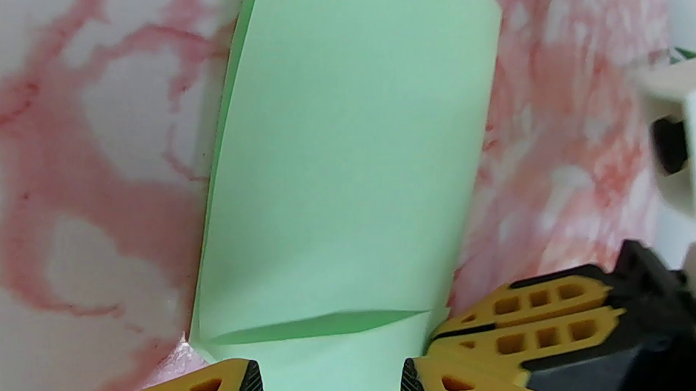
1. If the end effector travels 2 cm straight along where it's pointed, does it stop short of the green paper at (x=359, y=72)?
Yep
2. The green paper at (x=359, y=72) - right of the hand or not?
Yep
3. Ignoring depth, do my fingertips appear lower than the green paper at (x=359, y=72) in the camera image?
Yep
